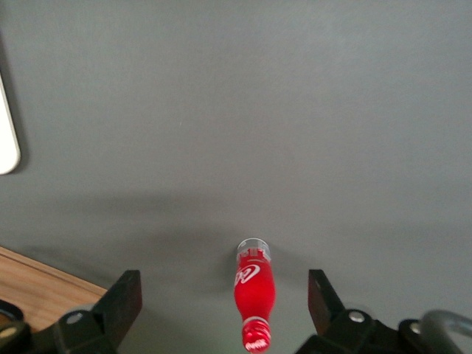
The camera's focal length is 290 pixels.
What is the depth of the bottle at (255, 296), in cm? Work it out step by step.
Physical span ≈ 5.0 cm
Edge pixels: (234, 296), (276, 296)
Span in the image = 276 - 234 = 42 px
Distance = focal length * physical span / span in the image = 290 * 5.0 / 42 = 34.5 cm
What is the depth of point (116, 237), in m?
0.452
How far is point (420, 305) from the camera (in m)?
0.474
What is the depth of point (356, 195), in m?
0.434
